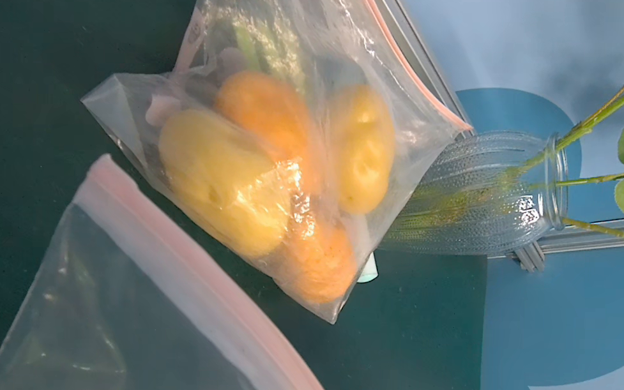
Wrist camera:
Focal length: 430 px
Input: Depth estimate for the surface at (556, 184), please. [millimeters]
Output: 341 millimeters
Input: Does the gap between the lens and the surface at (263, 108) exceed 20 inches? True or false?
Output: false
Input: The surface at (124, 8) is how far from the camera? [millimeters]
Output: 281 millimeters
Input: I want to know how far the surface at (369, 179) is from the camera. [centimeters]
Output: 32.3 centimeters
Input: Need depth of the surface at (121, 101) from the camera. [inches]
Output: 9.3 inches
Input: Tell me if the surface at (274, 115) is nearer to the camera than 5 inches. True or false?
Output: false
